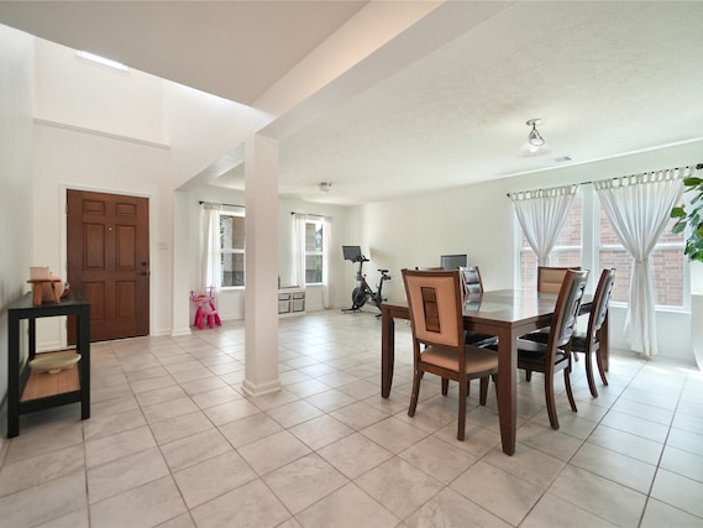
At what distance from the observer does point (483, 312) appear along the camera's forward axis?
2203mm

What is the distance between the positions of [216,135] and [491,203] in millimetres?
3968

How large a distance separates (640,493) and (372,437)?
133 centimetres

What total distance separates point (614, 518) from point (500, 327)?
914 mm

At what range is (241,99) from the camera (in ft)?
8.54

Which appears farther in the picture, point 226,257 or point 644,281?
point 226,257

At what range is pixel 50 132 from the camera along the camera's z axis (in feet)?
12.9

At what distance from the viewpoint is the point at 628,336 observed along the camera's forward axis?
370cm

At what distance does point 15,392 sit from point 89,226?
2.80 m

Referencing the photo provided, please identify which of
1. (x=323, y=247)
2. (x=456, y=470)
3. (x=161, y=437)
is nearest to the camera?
(x=456, y=470)

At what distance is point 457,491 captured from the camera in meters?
1.50

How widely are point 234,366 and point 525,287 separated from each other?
13.2 ft

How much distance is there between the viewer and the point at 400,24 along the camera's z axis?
1.41 meters

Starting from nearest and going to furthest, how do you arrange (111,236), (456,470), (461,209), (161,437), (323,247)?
1. (456,470)
2. (161,437)
3. (111,236)
4. (461,209)
5. (323,247)

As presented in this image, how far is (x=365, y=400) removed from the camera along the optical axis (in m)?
2.52

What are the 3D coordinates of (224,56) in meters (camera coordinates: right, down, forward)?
(-0.82, -1.34, 2.10)

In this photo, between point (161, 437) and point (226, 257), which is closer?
point (161, 437)

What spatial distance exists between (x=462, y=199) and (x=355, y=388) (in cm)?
391

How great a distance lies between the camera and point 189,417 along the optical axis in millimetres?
2271

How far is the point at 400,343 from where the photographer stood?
4339 millimetres

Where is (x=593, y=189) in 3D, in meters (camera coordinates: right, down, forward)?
(3.11, -0.95, 4.04)

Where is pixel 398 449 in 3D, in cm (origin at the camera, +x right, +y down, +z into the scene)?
(27, 107, 185)
